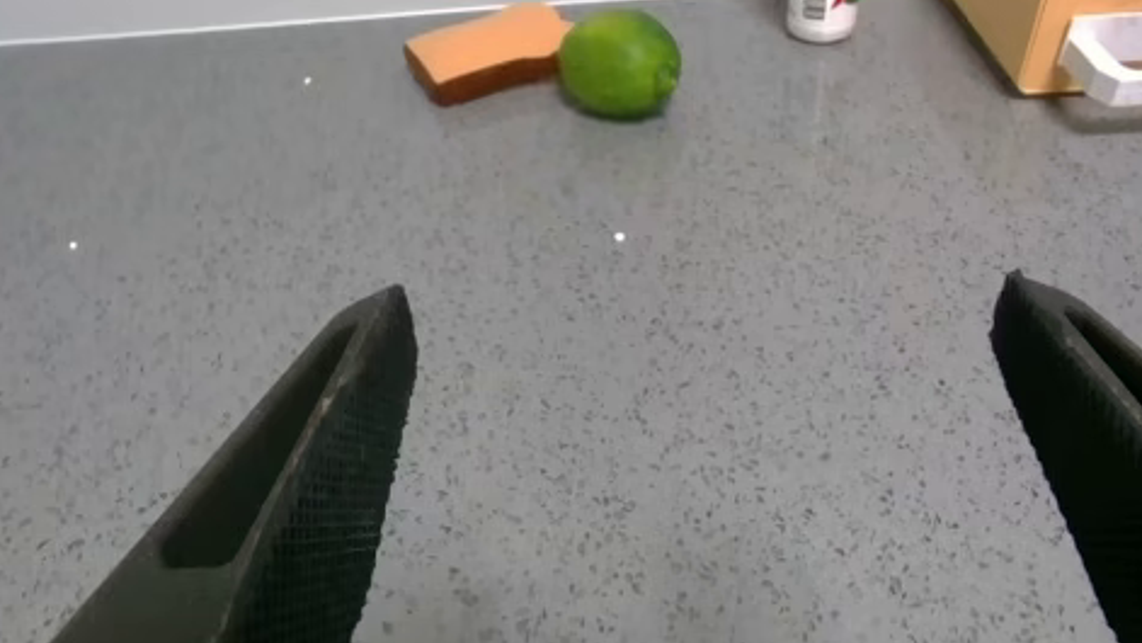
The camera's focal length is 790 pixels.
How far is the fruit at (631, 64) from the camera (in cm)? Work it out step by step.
True size ~ 7.8 cm
Endpoints: (558, 64), (680, 64)
Size in pixels = 680 - 558 = 122 px
Distance from the camera = focal length * true size / size in pixels = 790 * 7.8 / 122 = 50.5 cm
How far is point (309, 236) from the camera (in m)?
0.440
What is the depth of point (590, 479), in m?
0.314
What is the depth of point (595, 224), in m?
0.433
